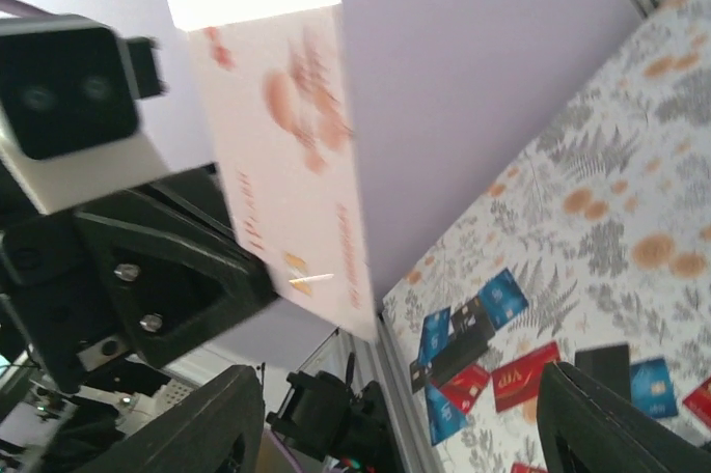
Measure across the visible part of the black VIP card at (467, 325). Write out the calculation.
Actual size ≈ 5.0 cm
Edges: (456, 333), (487, 314)
Size in pixels = sqrt((487 - 456)^2 + (333 - 314)^2) = 36 px
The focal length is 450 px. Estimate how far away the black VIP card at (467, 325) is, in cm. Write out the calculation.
Depth = focal length * actual size / size in pixels = 450 * 5.0 / 36 = 62.5 cm
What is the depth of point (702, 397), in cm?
33.9
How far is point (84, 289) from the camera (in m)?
0.167
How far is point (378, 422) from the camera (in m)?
0.582
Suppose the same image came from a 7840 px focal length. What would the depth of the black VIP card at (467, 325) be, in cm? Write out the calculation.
Depth = focal length * actual size / size in pixels = 7840 * 5.0 / 36 = 1088.9 cm
